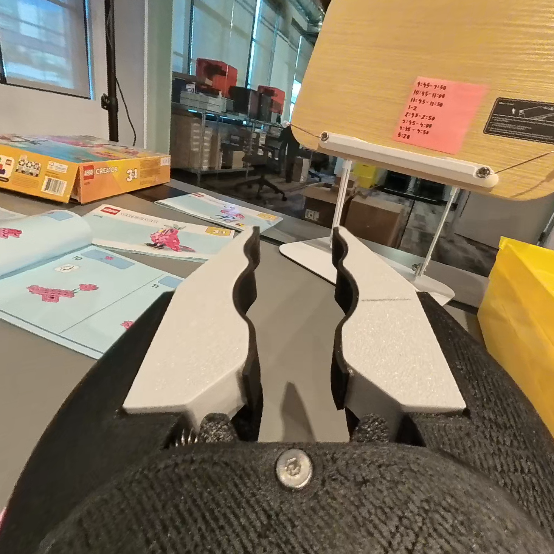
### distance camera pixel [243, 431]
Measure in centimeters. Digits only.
19.0

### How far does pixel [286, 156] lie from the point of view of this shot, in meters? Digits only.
3.814

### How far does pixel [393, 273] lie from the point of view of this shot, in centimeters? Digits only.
10.0

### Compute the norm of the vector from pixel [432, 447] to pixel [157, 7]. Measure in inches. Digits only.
157.2

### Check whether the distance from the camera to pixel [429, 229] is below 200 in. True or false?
true

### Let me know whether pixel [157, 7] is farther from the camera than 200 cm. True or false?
true

